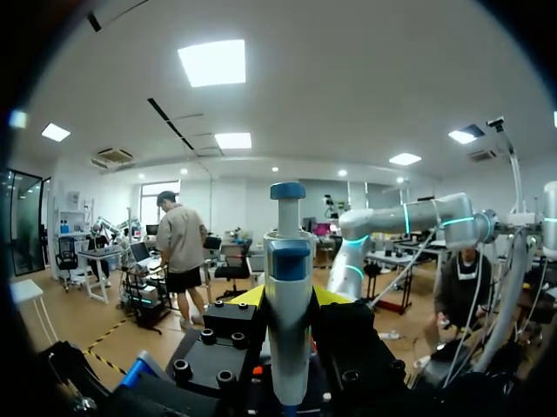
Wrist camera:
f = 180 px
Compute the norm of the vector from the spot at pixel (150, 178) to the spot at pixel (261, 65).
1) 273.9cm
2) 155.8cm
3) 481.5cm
3
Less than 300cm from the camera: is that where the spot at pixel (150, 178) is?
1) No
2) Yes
1
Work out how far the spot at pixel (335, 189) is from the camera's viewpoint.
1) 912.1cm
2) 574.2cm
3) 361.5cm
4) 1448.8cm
2
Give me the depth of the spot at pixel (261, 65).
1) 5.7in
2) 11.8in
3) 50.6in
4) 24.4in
3
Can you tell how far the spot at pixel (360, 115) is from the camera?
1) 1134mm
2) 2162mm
2
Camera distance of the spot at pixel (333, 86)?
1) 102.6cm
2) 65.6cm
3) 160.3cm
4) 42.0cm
3
